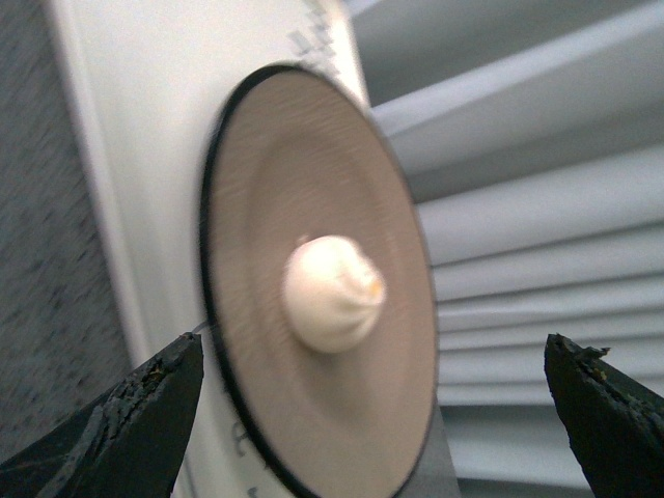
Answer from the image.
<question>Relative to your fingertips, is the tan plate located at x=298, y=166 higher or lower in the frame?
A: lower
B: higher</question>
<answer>B</answer>
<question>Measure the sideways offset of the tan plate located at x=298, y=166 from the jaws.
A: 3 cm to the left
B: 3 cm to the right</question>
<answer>A</answer>
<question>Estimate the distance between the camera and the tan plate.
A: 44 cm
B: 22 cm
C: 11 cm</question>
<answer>B</answer>
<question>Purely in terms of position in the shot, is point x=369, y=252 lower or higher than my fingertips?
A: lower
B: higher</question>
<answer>B</answer>
